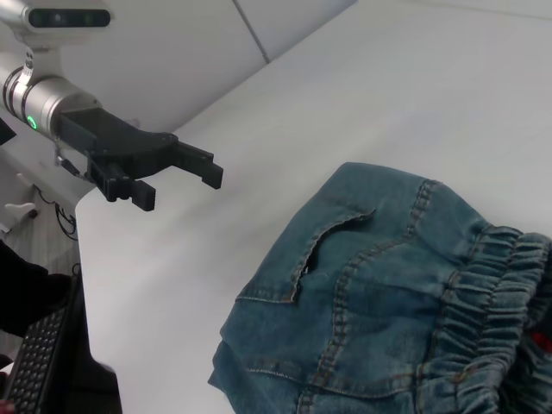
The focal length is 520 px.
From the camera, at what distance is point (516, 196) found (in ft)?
1.31

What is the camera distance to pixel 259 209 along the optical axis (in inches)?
22.24

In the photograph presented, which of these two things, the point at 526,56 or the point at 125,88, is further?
the point at 125,88

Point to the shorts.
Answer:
[371, 294]

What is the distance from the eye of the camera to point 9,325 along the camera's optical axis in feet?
4.59

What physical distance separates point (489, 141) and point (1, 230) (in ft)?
8.40

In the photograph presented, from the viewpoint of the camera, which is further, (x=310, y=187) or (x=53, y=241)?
(x=53, y=241)

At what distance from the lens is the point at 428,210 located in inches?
15.62

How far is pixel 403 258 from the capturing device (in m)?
0.38

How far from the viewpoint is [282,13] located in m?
0.85

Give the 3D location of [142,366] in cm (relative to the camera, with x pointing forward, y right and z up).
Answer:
(47.2, -12.4, -14.2)

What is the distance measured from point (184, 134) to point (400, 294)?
22.19 inches

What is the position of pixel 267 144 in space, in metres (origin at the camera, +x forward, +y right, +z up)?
(0.664, -0.018, 0.081)

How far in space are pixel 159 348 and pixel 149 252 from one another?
0.531 ft

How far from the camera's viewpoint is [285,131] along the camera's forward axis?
0.67 meters

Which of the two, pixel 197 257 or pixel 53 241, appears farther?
pixel 53 241

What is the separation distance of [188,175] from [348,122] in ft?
0.78

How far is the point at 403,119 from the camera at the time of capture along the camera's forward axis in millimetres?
552
